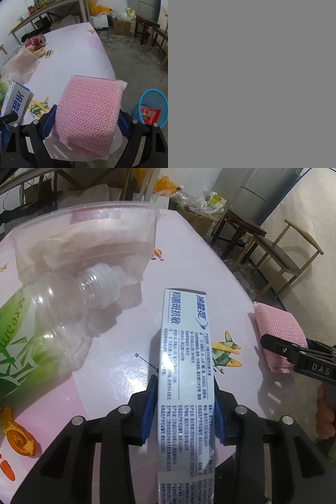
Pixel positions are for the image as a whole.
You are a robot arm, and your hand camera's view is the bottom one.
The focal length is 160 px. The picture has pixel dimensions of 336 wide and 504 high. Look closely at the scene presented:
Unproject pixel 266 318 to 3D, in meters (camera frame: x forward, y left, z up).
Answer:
(0.175, -0.126, 0.024)

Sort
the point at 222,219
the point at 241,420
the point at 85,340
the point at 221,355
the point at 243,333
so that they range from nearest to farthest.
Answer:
1. the point at 241,420
2. the point at 85,340
3. the point at 221,355
4. the point at 243,333
5. the point at 222,219

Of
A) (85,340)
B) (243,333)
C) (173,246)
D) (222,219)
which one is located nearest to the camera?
(85,340)

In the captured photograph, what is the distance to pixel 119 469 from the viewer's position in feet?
0.130

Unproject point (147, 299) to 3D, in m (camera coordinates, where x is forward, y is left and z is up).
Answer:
(0.183, 0.025, 0.043)

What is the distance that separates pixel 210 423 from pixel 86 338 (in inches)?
5.12

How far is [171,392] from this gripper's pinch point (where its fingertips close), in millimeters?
45

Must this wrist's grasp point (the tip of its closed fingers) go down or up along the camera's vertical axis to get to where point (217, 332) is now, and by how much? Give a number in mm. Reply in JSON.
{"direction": "up", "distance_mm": 44}

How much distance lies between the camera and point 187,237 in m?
0.311

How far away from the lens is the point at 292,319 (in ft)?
0.606

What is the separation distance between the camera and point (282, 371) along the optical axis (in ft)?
0.514

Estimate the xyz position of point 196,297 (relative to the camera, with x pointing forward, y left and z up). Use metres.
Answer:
(0.118, -0.022, 0.029)

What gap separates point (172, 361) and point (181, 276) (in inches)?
6.49

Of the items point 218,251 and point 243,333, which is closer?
point 243,333

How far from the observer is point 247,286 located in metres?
1.161

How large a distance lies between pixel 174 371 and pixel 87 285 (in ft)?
0.321

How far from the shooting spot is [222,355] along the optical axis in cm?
16.9

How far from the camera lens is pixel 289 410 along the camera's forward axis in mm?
680

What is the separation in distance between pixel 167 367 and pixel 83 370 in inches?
3.27

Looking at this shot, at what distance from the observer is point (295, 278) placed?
92.0 cm

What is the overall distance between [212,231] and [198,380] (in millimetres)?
1777

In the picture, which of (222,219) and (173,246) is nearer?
(173,246)

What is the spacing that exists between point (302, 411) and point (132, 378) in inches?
47.48

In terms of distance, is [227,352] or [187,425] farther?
[227,352]

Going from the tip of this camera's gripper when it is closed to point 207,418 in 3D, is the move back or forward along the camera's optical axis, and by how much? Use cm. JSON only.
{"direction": "back", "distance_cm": 4.9}

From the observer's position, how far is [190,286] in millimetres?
216

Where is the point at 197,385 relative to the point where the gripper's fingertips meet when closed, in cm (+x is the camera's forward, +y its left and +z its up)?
(-4.0, -0.7, 1.1)
